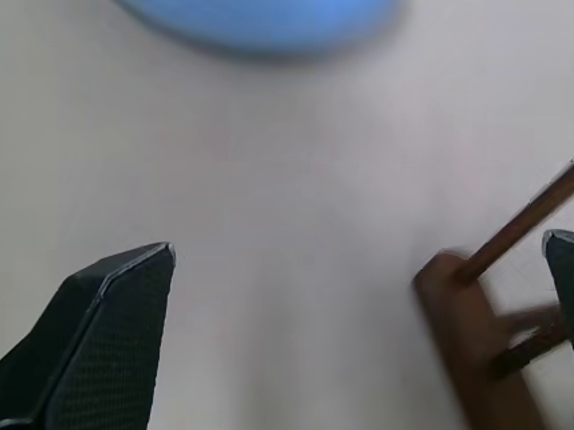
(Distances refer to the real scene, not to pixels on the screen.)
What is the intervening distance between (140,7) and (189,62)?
34mm

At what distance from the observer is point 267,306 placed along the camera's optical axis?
201 millimetres

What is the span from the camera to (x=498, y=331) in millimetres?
209

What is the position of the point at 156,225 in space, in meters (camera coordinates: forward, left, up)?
(0.207, 0.050, -0.004)

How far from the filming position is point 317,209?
23.5 centimetres

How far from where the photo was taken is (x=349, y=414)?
186 mm

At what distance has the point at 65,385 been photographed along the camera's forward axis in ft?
0.200

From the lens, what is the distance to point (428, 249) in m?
0.240

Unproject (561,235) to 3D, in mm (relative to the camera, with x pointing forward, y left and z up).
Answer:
(96, -51, -4)

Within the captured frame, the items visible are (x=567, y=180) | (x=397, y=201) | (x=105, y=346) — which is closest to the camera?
(x=105, y=346)

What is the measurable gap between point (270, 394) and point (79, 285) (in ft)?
0.401

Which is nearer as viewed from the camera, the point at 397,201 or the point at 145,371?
the point at 145,371

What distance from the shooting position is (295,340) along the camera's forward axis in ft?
0.643

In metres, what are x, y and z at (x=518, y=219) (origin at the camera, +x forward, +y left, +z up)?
(0.199, -0.089, -0.002)

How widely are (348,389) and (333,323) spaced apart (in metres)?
0.026

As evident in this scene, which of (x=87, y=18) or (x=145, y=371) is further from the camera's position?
(x=87, y=18)

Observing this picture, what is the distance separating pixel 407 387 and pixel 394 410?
1.1cm

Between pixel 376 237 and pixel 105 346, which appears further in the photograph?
pixel 376 237

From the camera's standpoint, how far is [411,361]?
205 mm

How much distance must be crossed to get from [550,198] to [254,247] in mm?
114

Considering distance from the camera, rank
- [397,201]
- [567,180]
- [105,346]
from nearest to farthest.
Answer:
[105,346]
[567,180]
[397,201]

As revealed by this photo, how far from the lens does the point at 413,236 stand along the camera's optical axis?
0.242 m

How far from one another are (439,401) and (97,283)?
6.39 inches
